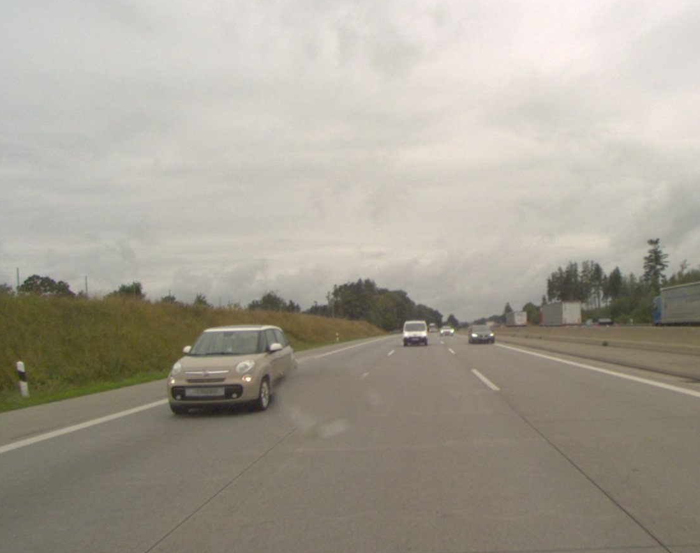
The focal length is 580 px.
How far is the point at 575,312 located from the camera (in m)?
72.6

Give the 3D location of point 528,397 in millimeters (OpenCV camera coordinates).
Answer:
(3877, 2576, 11842)

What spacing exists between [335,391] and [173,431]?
558 centimetres

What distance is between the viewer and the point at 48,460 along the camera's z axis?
328 inches

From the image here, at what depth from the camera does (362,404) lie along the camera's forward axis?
39.7ft

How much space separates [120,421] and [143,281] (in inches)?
1566

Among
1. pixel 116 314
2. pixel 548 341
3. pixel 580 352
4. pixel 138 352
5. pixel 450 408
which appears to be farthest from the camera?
pixel 548 341

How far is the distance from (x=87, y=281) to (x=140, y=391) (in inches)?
623

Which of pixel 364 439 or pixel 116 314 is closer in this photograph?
pixel 364 439

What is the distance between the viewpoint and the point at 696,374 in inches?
546

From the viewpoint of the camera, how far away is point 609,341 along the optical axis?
26038mm

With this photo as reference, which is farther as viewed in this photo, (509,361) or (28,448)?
(509,361)

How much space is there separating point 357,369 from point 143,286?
106ft

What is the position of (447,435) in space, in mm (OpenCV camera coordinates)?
(1485, 2346, 8304)

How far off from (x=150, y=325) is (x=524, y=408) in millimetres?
26625

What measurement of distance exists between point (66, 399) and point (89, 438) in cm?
600

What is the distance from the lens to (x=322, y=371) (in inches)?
848

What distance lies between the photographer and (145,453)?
8.13m

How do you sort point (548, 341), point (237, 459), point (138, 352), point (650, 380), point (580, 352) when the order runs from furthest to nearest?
point (548, 341) → point (138, 352) → point (580, 352) → point (650, 380) → point (237, 459)

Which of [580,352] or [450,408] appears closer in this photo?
[450,408]

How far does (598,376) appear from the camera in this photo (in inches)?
602

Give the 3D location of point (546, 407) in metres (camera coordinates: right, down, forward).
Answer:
(3.76, 2.45, 10.41)

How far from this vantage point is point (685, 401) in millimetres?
9975
